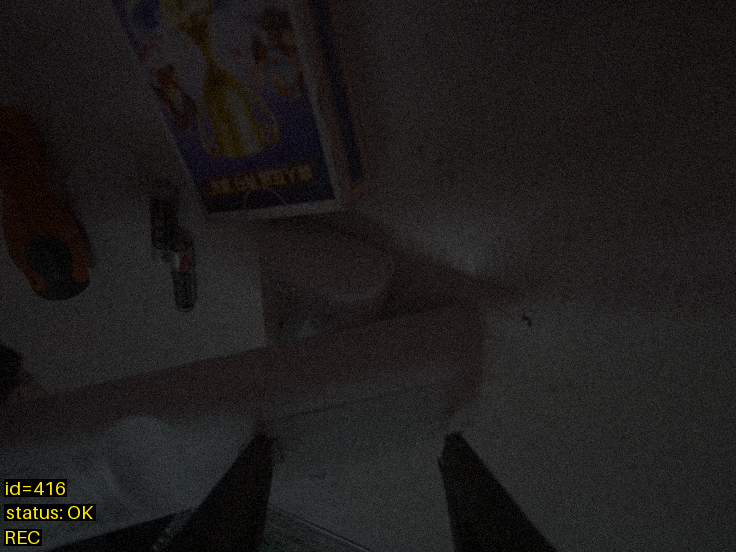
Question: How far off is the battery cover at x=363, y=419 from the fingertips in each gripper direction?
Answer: Right 0.003m, up 0.008m, forward 0.004m

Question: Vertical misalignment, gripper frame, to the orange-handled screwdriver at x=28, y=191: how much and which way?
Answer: Up 0.053m

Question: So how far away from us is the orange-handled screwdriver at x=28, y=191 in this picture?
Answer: Around 0.158m

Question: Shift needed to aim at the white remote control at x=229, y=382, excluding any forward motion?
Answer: Left 0.036m, up 0.021m

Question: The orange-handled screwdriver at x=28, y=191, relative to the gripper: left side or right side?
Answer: Left

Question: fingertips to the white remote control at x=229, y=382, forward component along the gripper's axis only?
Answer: Around 0.006m

